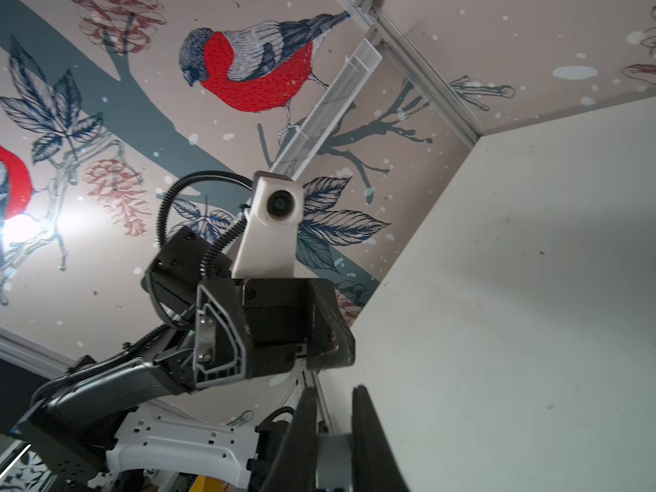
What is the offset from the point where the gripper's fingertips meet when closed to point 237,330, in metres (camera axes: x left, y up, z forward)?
(0.048, 0.008, 0.049)

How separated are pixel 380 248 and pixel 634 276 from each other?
51.2cm

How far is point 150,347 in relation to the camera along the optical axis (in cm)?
32.4

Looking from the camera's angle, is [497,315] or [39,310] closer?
[497,315]

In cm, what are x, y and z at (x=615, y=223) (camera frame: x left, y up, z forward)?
(-35.1, 2.6, 32.7)

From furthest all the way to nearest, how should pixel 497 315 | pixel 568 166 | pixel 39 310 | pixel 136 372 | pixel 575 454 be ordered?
pixel 39 310
pixel 568 166
pixel 497 315
pixel 136 372
pixel 575 454

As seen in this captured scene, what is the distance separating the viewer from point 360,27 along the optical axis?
0.654m

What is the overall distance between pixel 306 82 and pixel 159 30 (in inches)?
12.38

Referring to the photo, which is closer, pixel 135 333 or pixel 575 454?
pixel 575 454

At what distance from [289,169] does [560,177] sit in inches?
19.57

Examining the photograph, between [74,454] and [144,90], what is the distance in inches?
23.72

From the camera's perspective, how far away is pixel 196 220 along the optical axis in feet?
2.149

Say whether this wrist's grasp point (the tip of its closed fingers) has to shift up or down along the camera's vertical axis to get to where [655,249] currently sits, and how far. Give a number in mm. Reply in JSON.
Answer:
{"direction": "up", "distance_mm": 46}

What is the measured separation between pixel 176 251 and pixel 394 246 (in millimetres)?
608

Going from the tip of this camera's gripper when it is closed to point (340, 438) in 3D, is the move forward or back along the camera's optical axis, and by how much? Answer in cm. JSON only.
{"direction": "back", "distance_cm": 1.8}

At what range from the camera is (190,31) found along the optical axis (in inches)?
23.17

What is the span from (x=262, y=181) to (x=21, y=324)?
766mm

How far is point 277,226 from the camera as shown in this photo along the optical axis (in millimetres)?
214

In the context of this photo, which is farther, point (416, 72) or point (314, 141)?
point (416, 72)

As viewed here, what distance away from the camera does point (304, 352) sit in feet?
0.744

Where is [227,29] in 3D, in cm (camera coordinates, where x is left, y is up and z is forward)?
(21.9, 44.2, 60.2)

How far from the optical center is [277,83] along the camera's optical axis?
641 millimetres

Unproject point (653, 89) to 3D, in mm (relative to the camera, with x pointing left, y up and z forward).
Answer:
(-493, 222, 400)

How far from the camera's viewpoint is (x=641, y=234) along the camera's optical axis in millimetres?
299

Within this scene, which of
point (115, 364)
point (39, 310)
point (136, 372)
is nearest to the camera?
point (136, 372)

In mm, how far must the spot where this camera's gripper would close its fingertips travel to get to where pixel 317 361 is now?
106

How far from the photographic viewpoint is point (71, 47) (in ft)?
1.812
